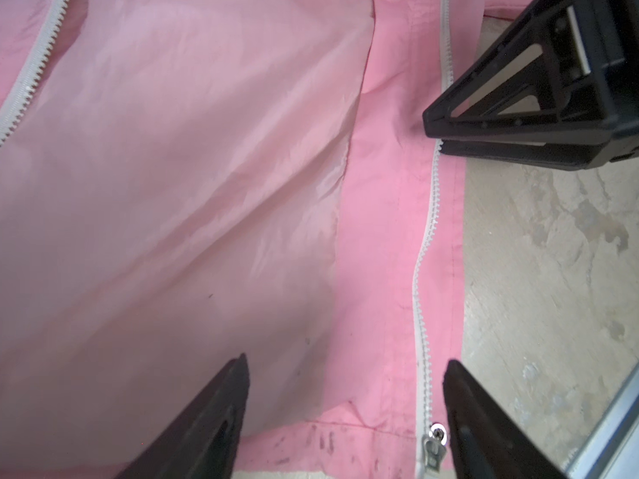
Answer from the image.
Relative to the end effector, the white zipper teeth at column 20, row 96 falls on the left.
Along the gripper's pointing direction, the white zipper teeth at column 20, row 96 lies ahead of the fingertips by 10 centimetres.
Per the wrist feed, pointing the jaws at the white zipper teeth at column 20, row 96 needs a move up.
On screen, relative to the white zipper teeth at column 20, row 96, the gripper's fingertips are lower.
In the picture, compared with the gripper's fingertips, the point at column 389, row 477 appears lower.
